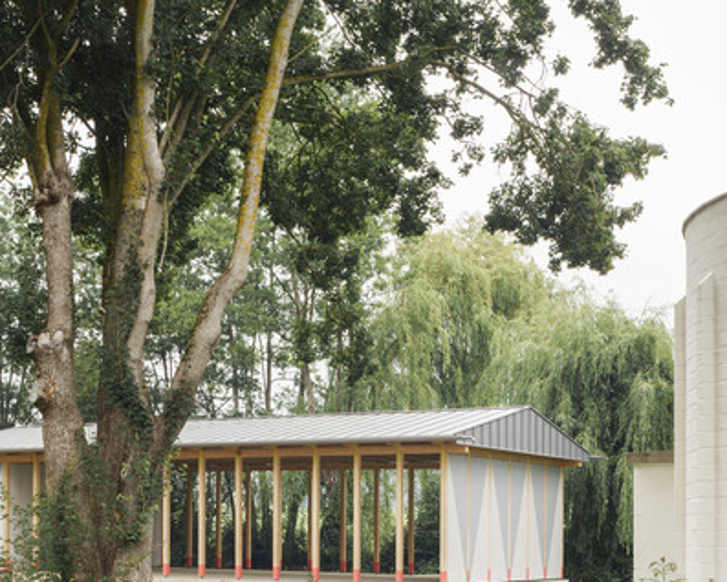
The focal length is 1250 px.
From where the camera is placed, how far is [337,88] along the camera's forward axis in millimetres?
16950

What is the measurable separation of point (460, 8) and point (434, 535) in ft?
63.3

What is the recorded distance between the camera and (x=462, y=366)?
35.6m

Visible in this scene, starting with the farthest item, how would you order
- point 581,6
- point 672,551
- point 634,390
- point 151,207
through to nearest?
point 634,390
point 672,551
point 581,6
point 151,207

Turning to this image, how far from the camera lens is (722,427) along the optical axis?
13.7 meters

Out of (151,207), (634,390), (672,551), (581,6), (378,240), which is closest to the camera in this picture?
(151,207)

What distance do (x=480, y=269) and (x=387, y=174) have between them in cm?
1892

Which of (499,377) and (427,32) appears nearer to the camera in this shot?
(427,32)

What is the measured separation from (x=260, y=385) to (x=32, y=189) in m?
31.8

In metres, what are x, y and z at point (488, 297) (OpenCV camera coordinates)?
(3.50, 0.18, 35.20)

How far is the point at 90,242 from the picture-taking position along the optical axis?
16.1 metres

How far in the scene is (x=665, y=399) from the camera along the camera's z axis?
2740 cm

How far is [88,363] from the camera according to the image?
40.4 ft

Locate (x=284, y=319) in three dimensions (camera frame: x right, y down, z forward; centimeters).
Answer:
(-265, 95, 4208)

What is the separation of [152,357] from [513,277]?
11.9 metres

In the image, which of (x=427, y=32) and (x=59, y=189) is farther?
(x=427, y=32)

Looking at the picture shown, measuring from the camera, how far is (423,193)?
17042 millimetres

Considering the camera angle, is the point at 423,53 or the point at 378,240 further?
the point at 378,240

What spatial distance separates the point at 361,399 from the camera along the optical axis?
118ft

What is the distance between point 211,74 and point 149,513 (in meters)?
4.79

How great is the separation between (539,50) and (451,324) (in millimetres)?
20052

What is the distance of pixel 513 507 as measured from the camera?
25.4m

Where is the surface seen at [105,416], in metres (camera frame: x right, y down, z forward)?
(-2.53, 1.23, 12.25)
